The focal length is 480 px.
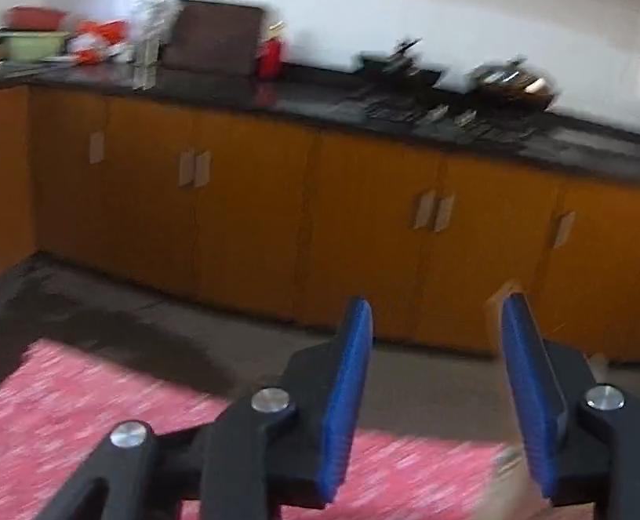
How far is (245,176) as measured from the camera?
144.7 centimetres

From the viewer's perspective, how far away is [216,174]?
1463 mm

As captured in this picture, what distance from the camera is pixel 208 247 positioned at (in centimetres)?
157.6

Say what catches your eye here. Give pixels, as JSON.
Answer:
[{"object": "red flowered cloth", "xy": [49, 465]}, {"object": "dark counter", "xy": [315, 96]}]

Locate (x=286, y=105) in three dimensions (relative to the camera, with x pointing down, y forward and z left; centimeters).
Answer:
(-46.0, 141.4, 11.2)

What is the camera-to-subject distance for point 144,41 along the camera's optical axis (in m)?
1.798

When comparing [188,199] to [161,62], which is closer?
[188,199]

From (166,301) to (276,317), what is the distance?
0.431 metres

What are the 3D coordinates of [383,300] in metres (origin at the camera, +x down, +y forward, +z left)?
(0.131, 1.534, -0.201)

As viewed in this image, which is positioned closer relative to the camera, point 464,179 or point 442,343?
point 464,179

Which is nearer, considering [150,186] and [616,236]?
[616,236]

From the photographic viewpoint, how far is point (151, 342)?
4.980 ft

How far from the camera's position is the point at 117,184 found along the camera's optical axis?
155.5 centimetres

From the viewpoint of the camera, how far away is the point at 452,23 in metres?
1.639

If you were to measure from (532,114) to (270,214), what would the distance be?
921mm

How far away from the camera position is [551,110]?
66.81 inches

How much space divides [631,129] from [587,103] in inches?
9.48

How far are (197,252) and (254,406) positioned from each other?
157.1 centimetres
